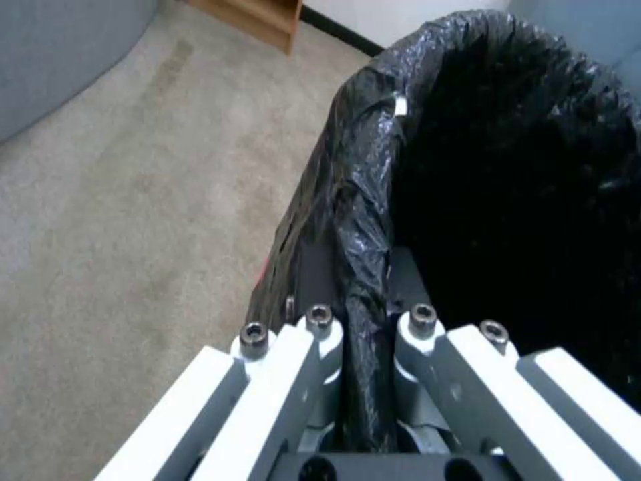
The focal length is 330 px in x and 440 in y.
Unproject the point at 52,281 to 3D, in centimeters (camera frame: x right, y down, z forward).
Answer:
(-37.6, 4.4, 45.2)

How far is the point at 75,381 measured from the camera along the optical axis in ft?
1.315

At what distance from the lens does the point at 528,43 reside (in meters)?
0.150

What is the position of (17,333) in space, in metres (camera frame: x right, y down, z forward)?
(-0.380, 0.089, 0.404)

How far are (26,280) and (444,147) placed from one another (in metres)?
0.541

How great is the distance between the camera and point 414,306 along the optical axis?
0.081 metres

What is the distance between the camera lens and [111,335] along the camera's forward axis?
1.463ft

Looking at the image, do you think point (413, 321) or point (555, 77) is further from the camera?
point (555, 77)

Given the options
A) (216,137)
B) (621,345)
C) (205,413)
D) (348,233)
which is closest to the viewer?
(205,413)

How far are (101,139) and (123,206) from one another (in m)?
0.143

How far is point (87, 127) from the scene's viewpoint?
621 mm

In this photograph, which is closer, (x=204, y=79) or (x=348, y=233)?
(x=348, y=233)

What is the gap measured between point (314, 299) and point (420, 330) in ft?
0.092

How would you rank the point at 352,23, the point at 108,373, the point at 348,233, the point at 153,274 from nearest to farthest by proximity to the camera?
the point at 348,233
the point at 108,373
the point at 153,274
the point at 352,23

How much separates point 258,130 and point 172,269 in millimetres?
401

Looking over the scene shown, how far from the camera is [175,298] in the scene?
1.674 feet

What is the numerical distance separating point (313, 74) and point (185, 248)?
757 mm

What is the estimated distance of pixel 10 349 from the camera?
392 millimetres

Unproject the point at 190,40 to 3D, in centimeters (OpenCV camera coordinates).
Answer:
(-38.0, -43.4, 94.7)

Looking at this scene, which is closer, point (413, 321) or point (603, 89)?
point (413, 321)

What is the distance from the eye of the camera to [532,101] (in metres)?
0.169

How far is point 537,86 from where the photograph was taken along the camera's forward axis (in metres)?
0.164

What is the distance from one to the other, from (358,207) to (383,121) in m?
0.025
